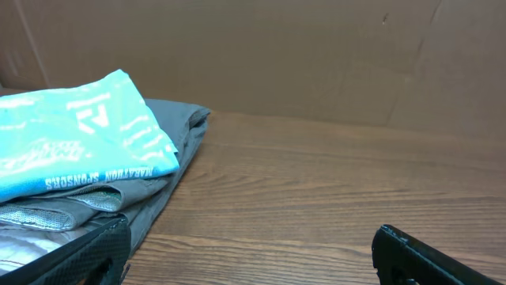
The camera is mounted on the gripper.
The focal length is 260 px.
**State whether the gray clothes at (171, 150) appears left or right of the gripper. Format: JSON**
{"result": "left"}

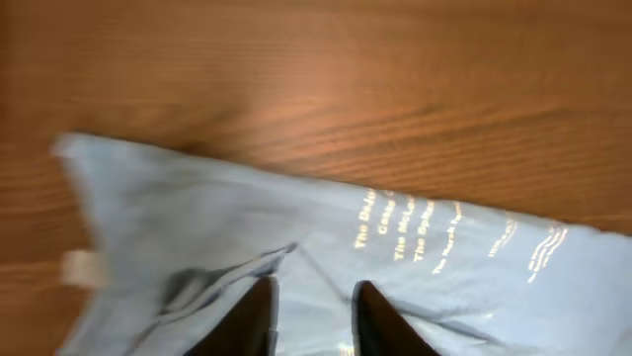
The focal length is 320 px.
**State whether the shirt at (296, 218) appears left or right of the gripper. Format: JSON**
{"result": "left"}

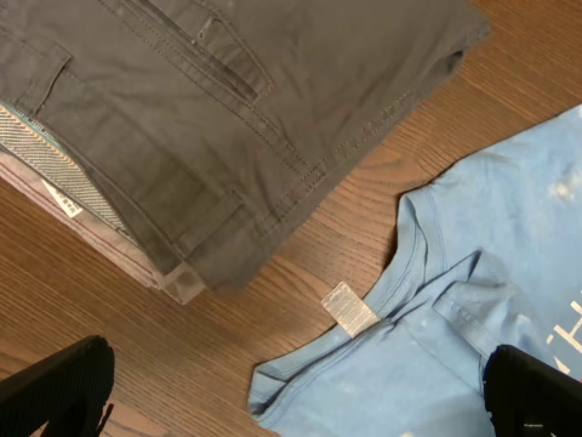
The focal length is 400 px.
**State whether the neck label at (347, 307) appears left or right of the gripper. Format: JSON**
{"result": "right"}

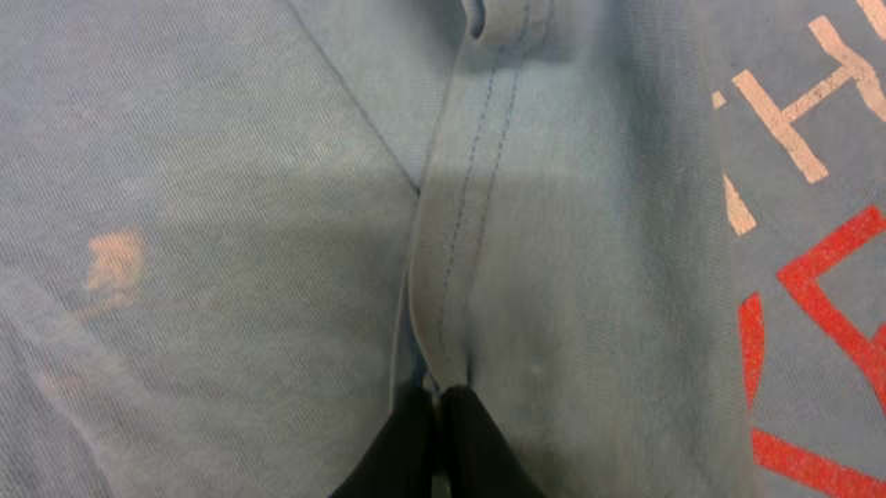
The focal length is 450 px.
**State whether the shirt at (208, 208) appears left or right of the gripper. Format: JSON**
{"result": "left"}

